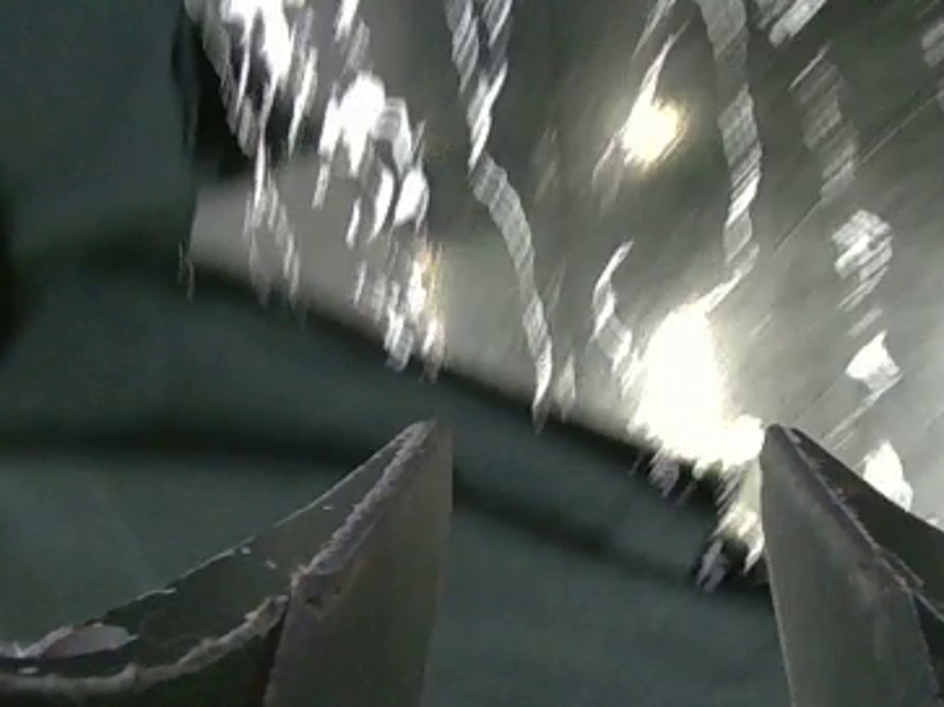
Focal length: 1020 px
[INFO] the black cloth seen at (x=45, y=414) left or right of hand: left
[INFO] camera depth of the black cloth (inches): 13.4
